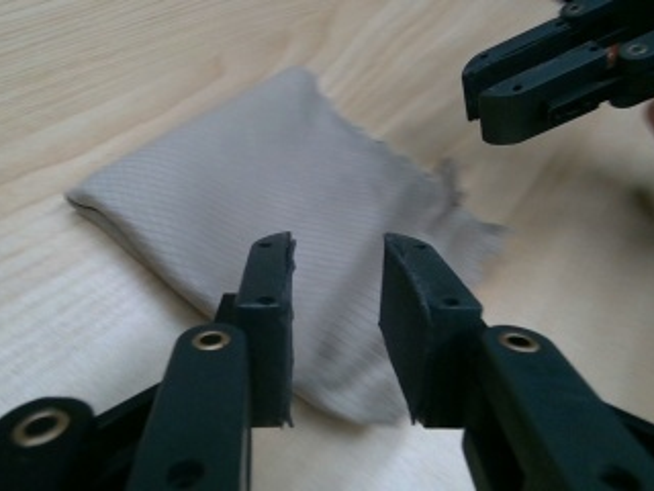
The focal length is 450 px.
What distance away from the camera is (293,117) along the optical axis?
0.211m

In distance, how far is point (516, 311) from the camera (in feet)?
0.621

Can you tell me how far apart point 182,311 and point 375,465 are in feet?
0.255

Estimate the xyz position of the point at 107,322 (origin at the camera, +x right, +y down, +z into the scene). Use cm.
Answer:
(-6.9, 2.4, 13.5)

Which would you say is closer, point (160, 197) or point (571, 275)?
point (160, 197)

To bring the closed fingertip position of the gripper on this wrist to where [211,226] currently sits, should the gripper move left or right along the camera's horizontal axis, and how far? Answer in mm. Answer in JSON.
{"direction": "left", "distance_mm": 44}

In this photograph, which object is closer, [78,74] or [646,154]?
[78,74]

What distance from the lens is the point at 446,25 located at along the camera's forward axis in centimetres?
31.9

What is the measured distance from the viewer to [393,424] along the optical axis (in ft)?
0.479

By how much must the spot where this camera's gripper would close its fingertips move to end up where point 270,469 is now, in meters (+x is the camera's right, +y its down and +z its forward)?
(-0.017, 0.057, 0.013)

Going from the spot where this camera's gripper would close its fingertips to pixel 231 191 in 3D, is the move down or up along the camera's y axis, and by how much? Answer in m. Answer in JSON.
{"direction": "up", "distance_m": 0.029}

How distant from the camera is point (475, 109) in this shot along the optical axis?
18.6cm

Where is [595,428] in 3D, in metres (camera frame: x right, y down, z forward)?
(0.031, 0.022, 0.054)

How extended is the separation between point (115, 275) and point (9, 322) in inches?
1.30

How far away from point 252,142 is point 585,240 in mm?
171

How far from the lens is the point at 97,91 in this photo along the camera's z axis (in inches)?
7.35

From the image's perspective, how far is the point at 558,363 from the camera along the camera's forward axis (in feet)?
0.218

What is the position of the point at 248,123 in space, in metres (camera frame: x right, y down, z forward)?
(-0.036, -0.055, 0.199)

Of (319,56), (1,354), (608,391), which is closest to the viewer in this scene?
(1,354)

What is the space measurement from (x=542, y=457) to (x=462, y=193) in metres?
0.181

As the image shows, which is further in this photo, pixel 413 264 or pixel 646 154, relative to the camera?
pixel 646 154

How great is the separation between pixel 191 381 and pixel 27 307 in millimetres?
102

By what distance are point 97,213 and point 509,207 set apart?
187 millimetres

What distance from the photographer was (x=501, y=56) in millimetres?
177

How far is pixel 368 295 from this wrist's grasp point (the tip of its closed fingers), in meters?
0.059

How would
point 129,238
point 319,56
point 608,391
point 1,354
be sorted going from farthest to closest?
point 319,56 → point 608,391 → point 129,238 → point 1,354

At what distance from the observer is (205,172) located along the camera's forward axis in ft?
0.577
